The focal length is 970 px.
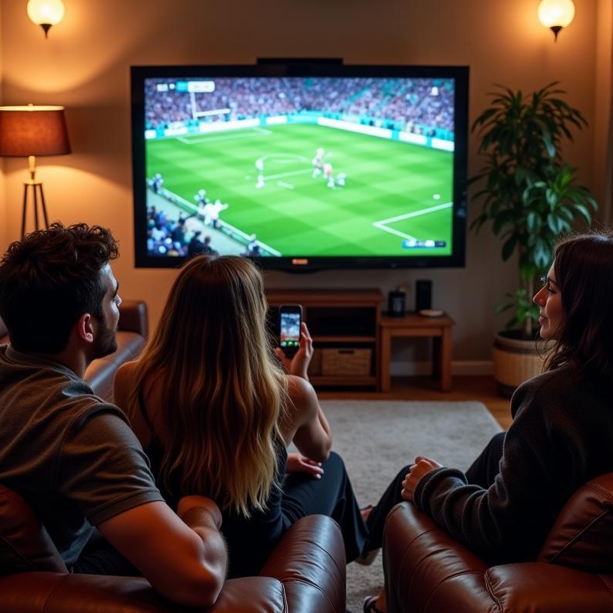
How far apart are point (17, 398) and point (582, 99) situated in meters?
4.68

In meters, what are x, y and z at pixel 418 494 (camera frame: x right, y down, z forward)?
(0.23, 0.38, 1.98)

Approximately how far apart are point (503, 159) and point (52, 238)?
4.37 meters

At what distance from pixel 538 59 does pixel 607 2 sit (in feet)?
1.53

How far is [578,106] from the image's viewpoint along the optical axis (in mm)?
5550

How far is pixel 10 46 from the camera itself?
5560 millimetres

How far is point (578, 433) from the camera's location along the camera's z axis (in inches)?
66.6

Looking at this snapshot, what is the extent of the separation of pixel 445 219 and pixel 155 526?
4236 millimetres

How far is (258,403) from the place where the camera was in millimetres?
1824

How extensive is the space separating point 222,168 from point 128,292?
982mm

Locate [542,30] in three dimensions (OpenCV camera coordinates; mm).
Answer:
(1342, -1569, 5502)

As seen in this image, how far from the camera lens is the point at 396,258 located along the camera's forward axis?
5.45 metres

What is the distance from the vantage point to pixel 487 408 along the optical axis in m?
5.07

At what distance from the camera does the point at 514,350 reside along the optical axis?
520 centimetres

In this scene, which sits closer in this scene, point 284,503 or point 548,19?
point 284,503

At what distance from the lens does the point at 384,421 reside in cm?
480

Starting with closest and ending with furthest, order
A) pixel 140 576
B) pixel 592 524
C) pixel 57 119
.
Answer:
pixel 592 524, pixel 140 576, pixel 57 119

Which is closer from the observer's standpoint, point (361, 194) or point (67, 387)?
point (67, 387)

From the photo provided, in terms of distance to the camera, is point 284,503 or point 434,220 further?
point 434,220

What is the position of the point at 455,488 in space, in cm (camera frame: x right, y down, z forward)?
(29, 36, 192)

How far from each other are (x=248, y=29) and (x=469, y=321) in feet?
7.01

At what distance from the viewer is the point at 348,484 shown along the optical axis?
101 inches

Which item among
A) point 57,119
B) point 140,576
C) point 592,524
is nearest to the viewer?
point 592,524
